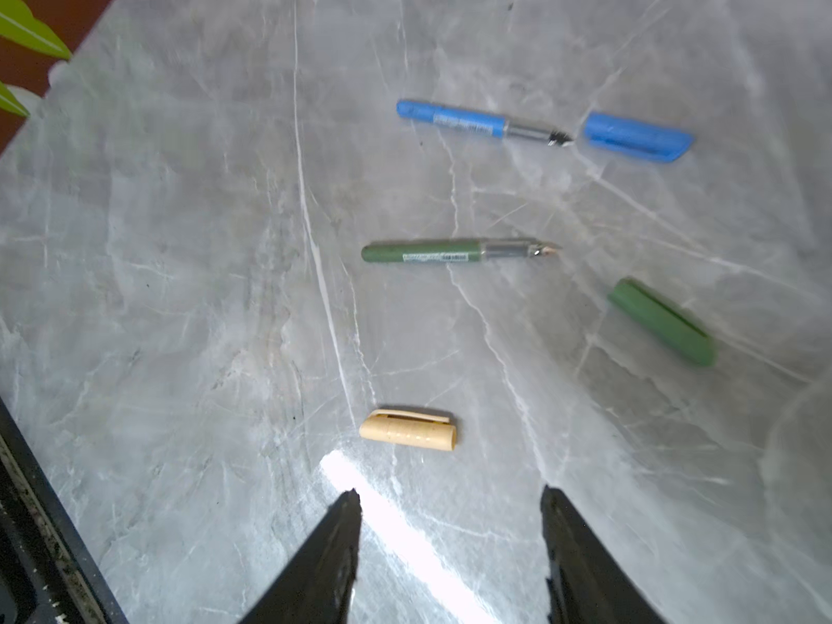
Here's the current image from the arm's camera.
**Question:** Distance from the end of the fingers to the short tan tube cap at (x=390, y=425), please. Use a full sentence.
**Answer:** The gap from the gripper tips to the short tan tube cap at (x=390, y=425) is around 11.9cm.

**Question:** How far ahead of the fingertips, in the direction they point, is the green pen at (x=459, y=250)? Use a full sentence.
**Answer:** Along the gripper's pointing direction, the green pen at (x=459, y=250) lies ahead of the fingertips by 14.7cm.

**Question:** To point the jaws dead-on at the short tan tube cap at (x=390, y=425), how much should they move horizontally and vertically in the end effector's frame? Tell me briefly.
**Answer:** Shift 3.4cm left and 6.3cm down.

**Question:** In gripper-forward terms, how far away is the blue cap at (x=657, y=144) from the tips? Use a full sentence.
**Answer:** In the pointing direction, the distance still to close between the jaws and the blue cap at (x=657, y=144) is 15.8cm.

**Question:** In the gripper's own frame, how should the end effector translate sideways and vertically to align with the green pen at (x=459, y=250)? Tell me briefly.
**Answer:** You'd move 0.7cm right and 2.2cm up.

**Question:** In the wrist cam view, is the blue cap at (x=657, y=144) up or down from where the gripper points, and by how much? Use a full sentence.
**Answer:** The vertical component of the blue cap at (x=657, y=144)'s offset from the gripper axis, in the wrist image, is 7.8cm up.

